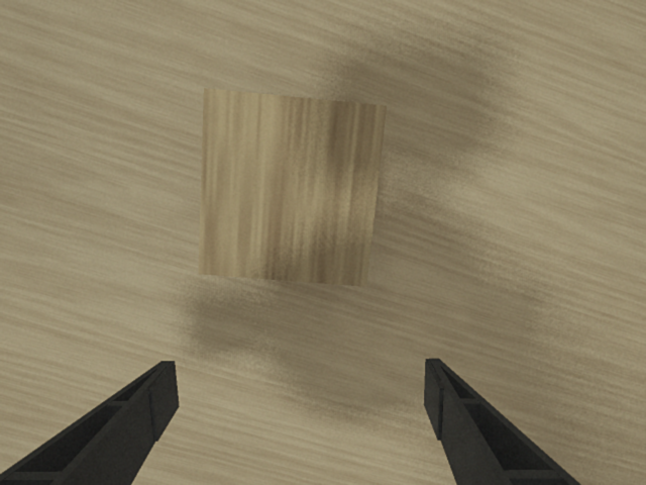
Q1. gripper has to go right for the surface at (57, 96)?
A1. No.

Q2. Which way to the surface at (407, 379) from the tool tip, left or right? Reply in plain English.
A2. From the hand's current position, the surface at (407, 379) is to the right.

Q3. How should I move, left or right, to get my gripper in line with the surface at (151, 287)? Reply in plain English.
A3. Relative to my fingers, the surface at (151, 287) is on my left.

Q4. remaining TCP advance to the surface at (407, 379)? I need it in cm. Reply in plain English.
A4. Moving straight along its axis, the tool tip reaches the level of the surface at (407, 379) after 3.5 centimeters.

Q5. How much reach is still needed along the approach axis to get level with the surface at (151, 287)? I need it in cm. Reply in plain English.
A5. The remaining forward travel before the fingers are even with the surface at (151, 287) is 3.1 centimeters.

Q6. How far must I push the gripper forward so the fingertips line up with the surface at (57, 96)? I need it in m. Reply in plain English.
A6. The axial distance from the jaws to the surface at (57, 96) is 0.030 meters.

